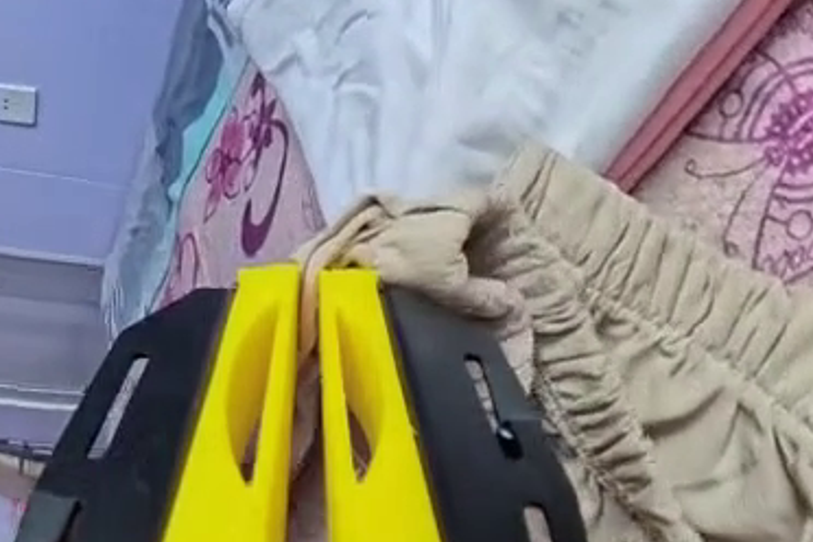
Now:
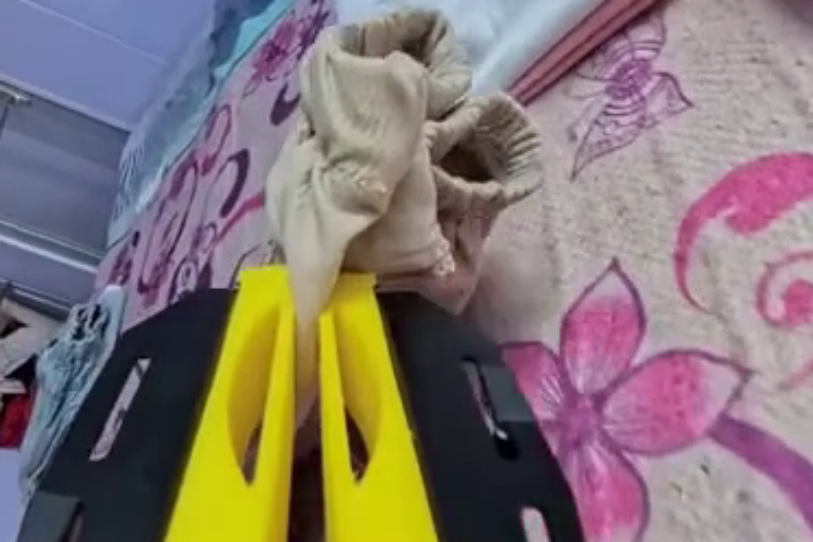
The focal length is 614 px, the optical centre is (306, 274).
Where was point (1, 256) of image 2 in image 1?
[9, 420]
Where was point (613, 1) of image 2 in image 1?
[748, 3]
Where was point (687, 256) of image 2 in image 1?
out of view
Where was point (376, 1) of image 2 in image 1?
[334, 80]
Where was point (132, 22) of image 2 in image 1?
[73, 156]
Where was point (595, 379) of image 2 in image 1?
out of view
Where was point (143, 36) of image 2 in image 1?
[89, 167]
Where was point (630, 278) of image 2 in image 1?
out of view
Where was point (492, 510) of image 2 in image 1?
on the gripper
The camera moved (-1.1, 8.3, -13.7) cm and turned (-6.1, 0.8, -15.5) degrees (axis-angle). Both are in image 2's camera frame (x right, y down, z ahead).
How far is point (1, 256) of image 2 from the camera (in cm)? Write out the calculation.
Match in image 1: (9, 420)
Lens distortion: too large to triangulate
Depth by eye ≈ 245.4 cm
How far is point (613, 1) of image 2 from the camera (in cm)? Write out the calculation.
Match in image 1: (748, 3)
Lens distortion: too large to triangulate
Depth by eye ≈ 27.5 cm
